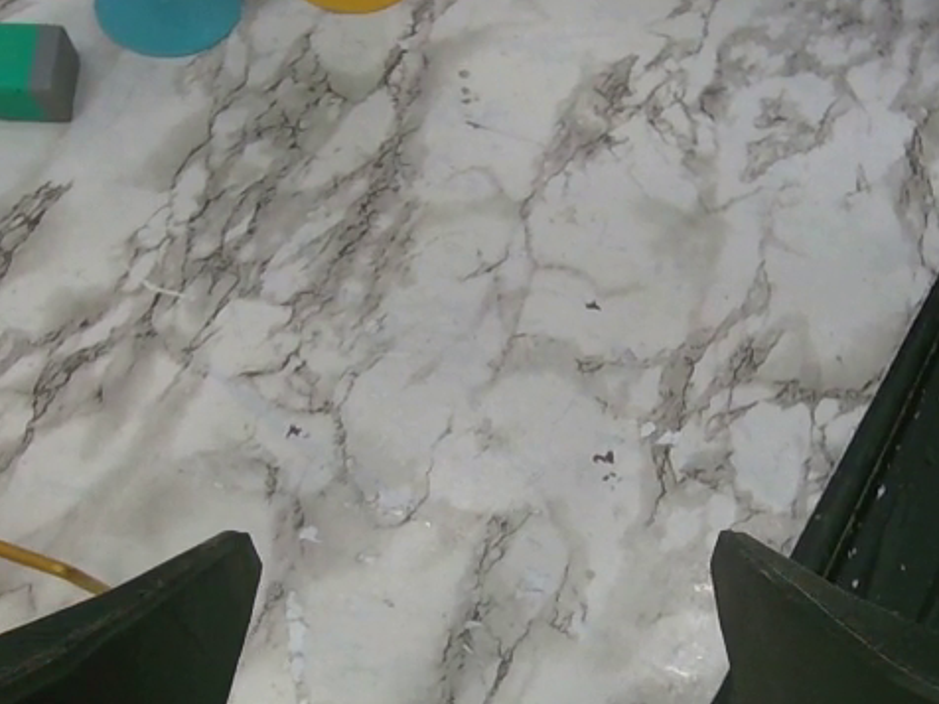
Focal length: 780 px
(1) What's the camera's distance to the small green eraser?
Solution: 36.0 centimeters
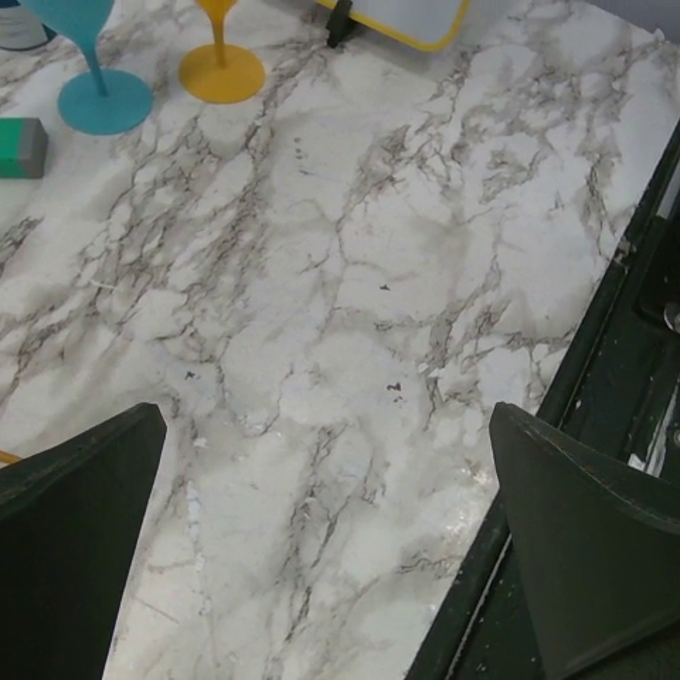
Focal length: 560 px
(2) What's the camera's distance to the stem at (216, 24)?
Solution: 44.3 centimeters
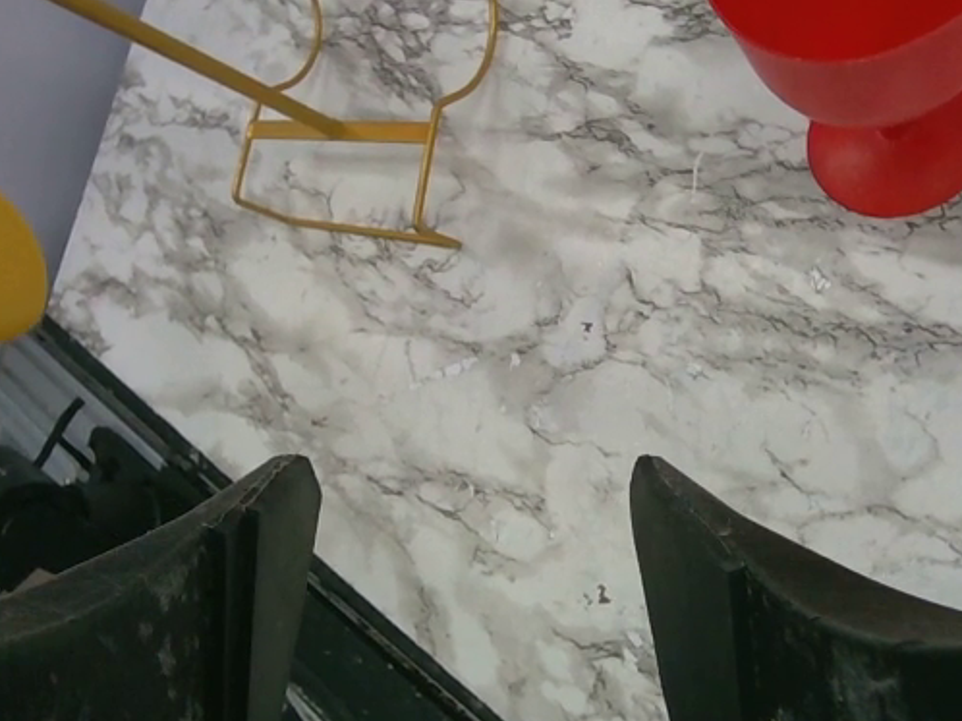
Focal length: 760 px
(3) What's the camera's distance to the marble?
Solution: 32.1 centimeters
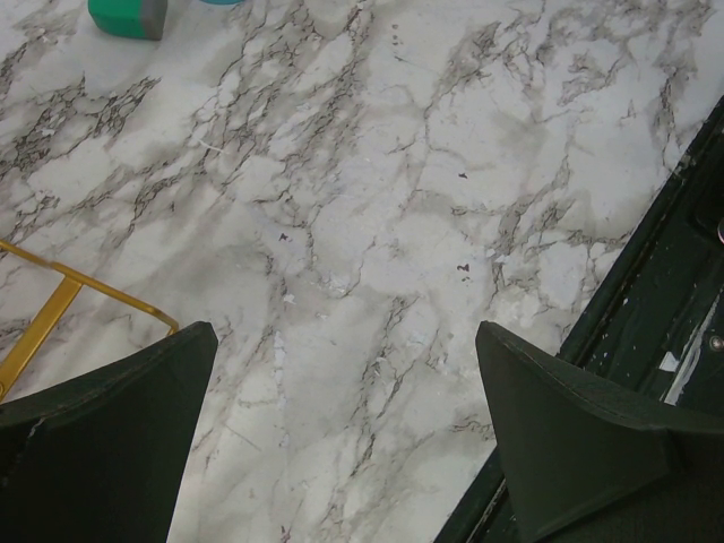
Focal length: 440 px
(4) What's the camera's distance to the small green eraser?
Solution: 34.5 centimeters
